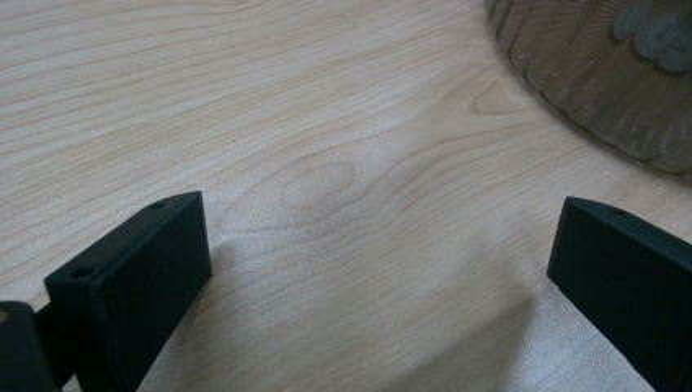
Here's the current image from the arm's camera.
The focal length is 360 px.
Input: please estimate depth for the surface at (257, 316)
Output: 9.1 cm.
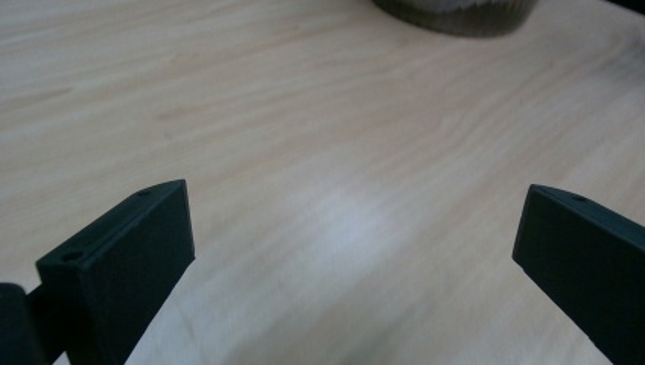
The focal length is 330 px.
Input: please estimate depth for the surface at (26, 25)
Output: 25.0 cm.
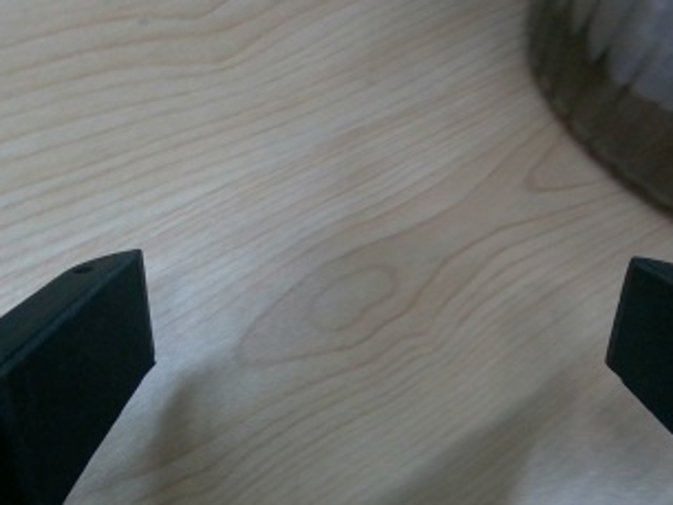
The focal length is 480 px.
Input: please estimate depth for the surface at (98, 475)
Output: 9.5 cm.
